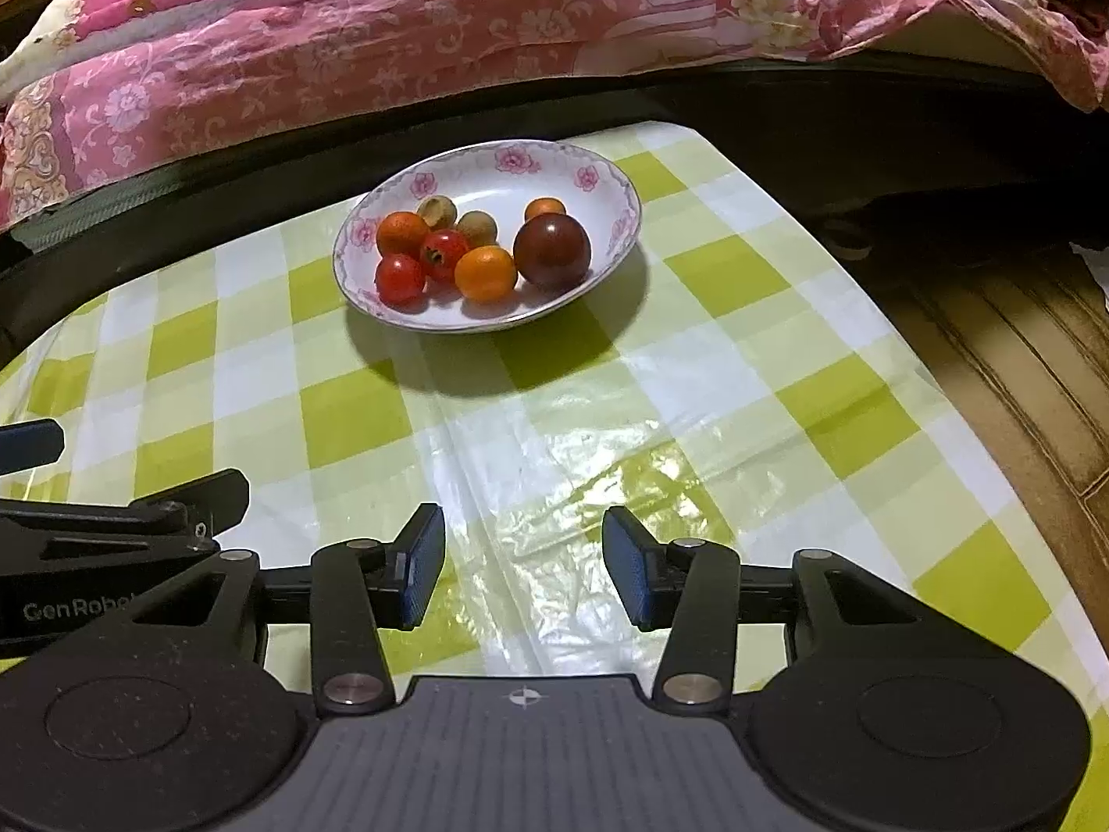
* **required jaw opening for the red cherry tomato at [400, 276]:** 2.8 cm
* **the smaller orange at [486, 273] width estimate:** 3.4 cm
* **the dark round fruit at [552, 244] est. width:** 4.0 cm
